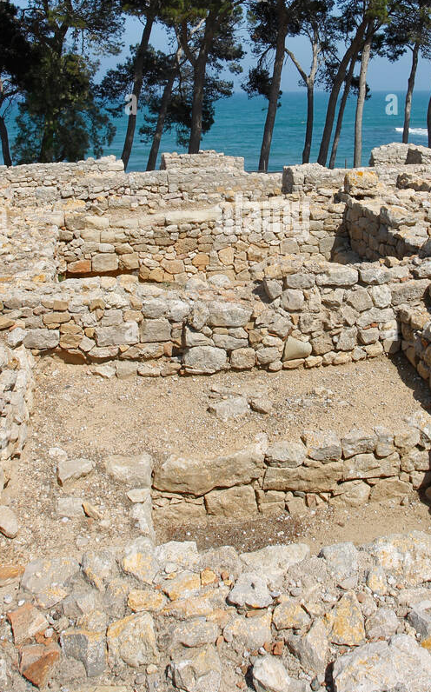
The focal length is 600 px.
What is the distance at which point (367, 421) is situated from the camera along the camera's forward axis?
19.0 ft

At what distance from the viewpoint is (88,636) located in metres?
3.07

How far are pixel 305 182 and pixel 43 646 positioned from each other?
37.7 feet

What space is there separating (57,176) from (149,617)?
11.9 m

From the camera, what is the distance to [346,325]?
6538mm

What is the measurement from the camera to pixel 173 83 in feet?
70.8

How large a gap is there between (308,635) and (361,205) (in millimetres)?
8712

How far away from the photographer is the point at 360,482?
5.60 metres

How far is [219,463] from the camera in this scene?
17.3ft

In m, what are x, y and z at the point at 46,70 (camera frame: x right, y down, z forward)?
(-5.65, -9.16, 19.45)

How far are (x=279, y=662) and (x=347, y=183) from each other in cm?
1045

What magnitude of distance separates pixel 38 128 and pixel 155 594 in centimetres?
2127

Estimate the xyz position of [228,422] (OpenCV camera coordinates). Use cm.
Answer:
(13, 70, 581)

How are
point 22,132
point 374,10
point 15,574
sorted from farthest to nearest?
1. point 22,132
2. point 374,10
3. point 15,574

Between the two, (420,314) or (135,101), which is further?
(135,101)

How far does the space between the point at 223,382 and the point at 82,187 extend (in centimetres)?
814

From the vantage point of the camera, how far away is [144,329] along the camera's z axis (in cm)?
651

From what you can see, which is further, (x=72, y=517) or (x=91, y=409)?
(x=91, y=409)

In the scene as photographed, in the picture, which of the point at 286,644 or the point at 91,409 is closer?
the point at 286,644

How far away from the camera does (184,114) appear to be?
23.1 m

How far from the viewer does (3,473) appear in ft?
16.7

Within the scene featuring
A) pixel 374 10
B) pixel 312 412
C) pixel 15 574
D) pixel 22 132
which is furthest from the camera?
pixel 22 132

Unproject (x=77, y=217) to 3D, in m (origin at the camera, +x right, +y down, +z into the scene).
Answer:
(-2.52, -2.37, 11.05)
